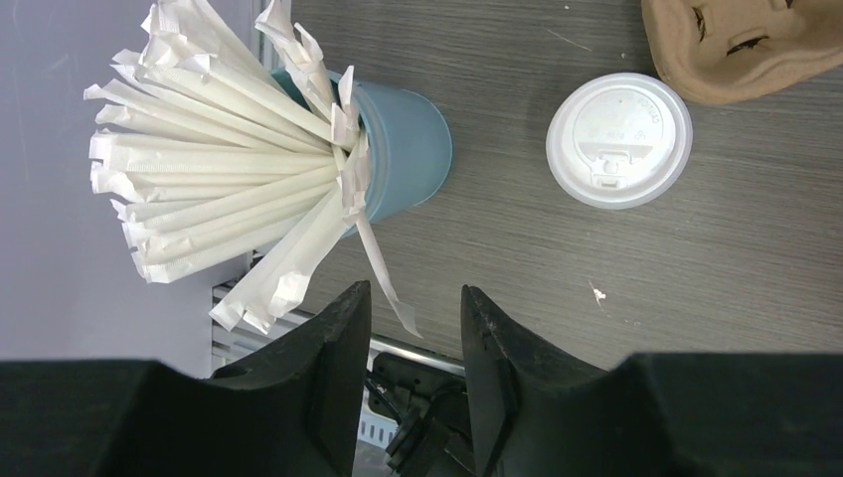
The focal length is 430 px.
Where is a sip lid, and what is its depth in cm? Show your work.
Pixel: (621, 129)
Edge pixels: (565, 100), (673, 181)
Size in pixels = √((673 − 565)² + (181 − 100)²) = 135 px
Real size ≈ 9.3 cm
Distance = focal length × real size ÷ size in pixels = 430 × 9.3 ÷ 135 = 29.6 cm
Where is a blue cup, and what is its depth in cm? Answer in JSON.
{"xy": [411, 146], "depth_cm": 28.7}
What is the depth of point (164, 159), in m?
0.217
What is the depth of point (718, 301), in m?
0.334
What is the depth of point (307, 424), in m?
0.067
